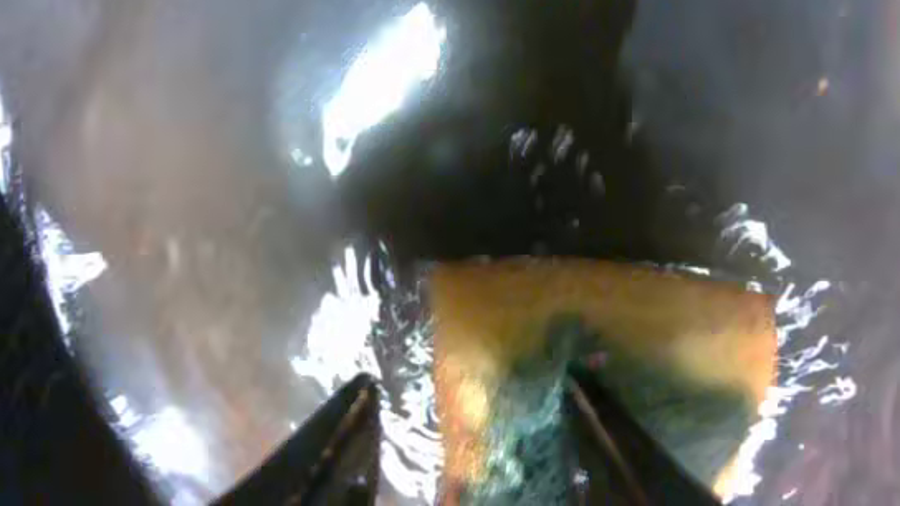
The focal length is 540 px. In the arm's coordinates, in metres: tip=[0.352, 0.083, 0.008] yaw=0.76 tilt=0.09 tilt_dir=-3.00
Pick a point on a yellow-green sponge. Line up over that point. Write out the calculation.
Yellow-green sponge: pixel (606, 349)
Spot straight below the gripper: (467, 403)
Gap right in the image ≈ 0.021 m
Gap up in the image ≈ 0.020 m
Image right, in the arm's axes = (cos(yaw), sin(yaw)) = (cos(0.76), sin(0.76)) = (0.725, 0.689)
Image up, in the arm's axes = (-sin(yaw), cos(yaw)) = (-0.689, 0.725)
Move = gap right · image right + gap up · image up = 0.021 · (0.725, 0.689) + 0.020 · (-0.689, 0.725) = (0.001, 0.029) m
Target = tip + move = (0.352, 0.083) + (0.001, 0.029) = (0.353, 0.112) m
Length of the move = √(0.001² + 0.029²) = 0.029 m
Lined up to begin with (within 0.02 m)? 0.029 ≥ 0.02, so no
